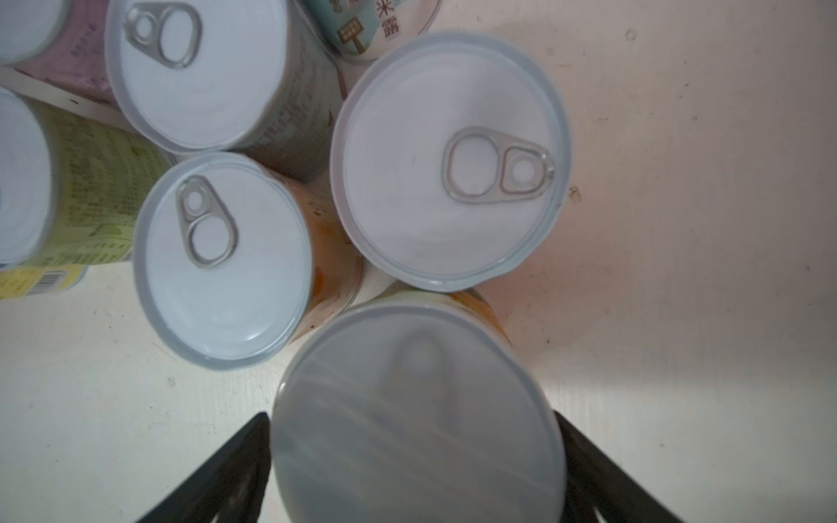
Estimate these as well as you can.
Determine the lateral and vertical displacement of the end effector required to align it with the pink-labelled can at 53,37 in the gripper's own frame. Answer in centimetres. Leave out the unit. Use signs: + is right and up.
[-14, 11]

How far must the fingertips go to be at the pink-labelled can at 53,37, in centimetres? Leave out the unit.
19

